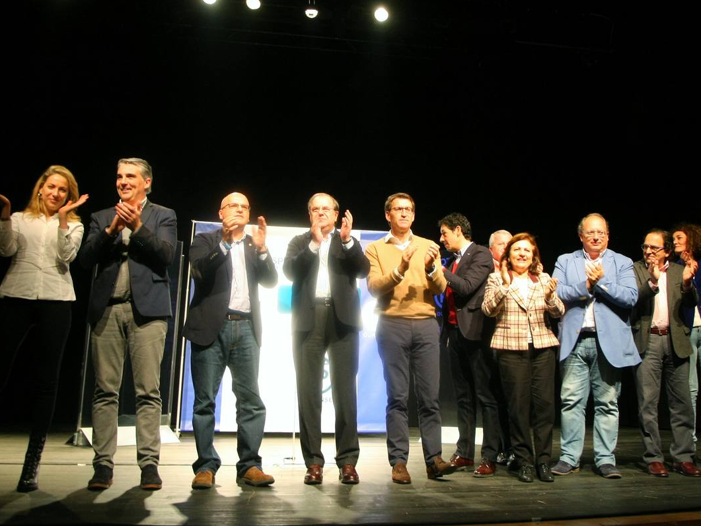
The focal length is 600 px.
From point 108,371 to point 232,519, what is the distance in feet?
3.35

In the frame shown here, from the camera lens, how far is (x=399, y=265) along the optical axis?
10.7ft

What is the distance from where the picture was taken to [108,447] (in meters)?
2.86

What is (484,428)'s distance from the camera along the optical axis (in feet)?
12.4

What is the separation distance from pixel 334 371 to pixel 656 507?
1.62 m

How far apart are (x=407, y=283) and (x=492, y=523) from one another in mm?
1436

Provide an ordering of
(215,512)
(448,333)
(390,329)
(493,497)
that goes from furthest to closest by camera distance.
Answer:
(448,333) → (390,329) → (493,497) → (215,512)

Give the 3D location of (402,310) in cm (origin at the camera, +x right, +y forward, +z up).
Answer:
(30, 346, -27)

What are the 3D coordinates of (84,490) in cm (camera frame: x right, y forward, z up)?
(-123, 278, -106)

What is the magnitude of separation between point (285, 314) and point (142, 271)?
7.52 ft

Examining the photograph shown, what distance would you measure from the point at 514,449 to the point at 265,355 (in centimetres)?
225

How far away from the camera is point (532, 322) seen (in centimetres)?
358

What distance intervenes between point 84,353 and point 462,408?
117 inches

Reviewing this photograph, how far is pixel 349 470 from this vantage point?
124 inches

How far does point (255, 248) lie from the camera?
324 centimetres

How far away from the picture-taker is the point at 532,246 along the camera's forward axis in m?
3.68

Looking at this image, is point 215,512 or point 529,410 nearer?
point 215,512

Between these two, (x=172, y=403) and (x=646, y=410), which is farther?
(x=172, y=403)

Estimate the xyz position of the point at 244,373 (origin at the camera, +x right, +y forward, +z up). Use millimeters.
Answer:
(-553, 3127, -575)

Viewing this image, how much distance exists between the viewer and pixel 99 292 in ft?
9.50

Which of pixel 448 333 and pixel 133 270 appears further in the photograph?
pixel 448 333

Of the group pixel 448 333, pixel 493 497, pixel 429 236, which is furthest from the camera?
pixel 429 236

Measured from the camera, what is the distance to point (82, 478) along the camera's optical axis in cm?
310
